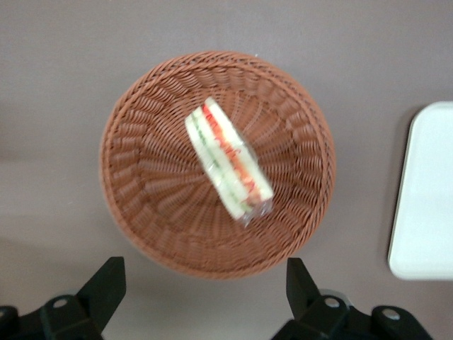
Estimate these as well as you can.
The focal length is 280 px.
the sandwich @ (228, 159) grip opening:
0.054 m
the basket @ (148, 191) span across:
0.288 m
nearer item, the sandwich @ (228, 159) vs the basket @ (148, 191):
The sandwich
